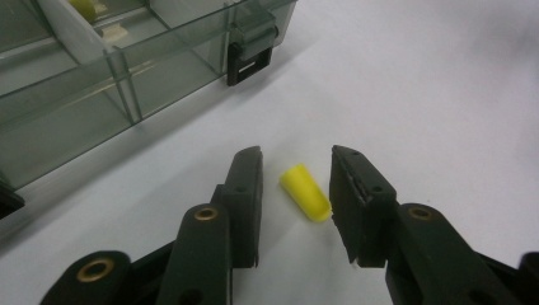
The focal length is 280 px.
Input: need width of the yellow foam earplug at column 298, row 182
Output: 11 mm
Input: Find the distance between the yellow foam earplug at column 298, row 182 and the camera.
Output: 113 mm
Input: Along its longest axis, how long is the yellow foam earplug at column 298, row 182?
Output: 25 mm
